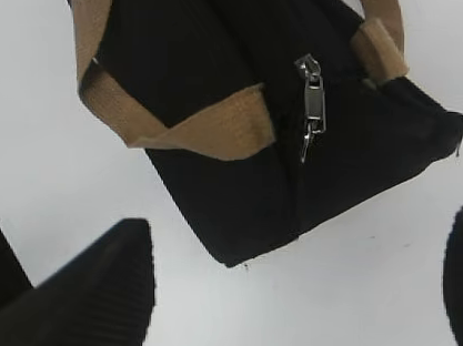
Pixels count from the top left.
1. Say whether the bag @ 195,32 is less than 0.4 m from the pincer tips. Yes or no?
yes
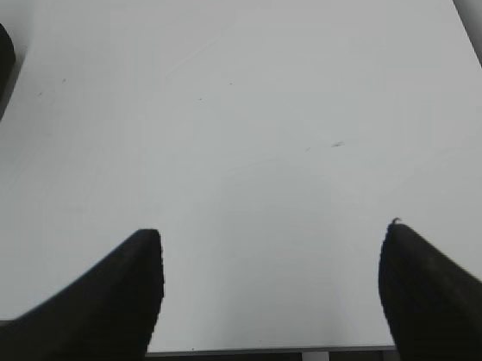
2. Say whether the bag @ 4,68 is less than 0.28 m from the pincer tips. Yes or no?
no
